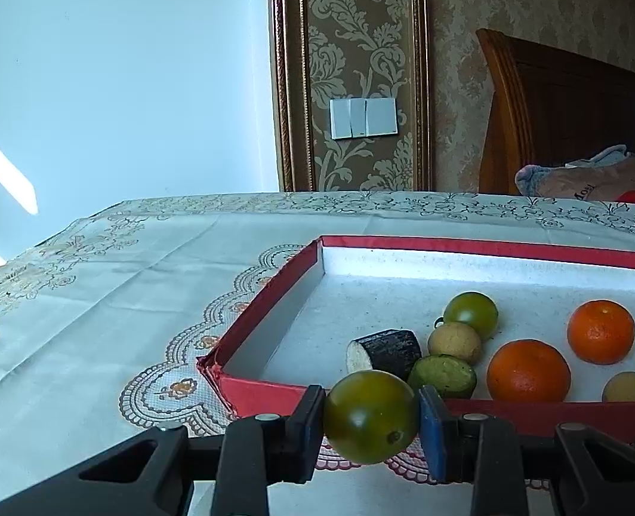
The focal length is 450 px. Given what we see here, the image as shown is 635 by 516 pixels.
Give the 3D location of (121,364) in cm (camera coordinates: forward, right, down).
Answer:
(28.1, -13.7, 7.0)

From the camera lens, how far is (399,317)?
0.31 metres

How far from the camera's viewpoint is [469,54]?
1135mm

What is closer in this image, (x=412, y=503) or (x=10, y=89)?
(x=412, y=503)

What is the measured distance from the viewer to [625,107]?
1452 millimetres

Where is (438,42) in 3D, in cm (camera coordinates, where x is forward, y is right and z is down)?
(107.9, 31.1, -59.1)

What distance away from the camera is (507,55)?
111.0 cm

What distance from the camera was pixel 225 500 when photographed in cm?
6.5

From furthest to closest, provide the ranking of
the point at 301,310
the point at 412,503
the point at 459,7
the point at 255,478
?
1. the point at 459,7
2. the point at 301,310
3. the point at 412,503
4. the point at 255,478

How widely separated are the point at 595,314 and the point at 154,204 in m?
0.67

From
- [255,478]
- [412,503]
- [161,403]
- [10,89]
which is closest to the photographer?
[255,478]

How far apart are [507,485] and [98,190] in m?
0.94

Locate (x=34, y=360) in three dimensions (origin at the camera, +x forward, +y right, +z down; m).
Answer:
(0.291, -0.223, 0.074)

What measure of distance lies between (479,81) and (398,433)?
4.180 ft

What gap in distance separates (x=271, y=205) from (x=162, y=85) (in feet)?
1.40

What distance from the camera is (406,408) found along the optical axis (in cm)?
13.6

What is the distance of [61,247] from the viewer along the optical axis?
561 mm

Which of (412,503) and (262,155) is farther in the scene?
(262,155)

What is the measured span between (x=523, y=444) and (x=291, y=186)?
886 millimetres

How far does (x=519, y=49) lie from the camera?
3.763 ft

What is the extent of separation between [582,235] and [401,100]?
0.69 metres

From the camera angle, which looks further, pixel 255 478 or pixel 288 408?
pixel 288 408

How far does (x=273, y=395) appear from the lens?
204mm
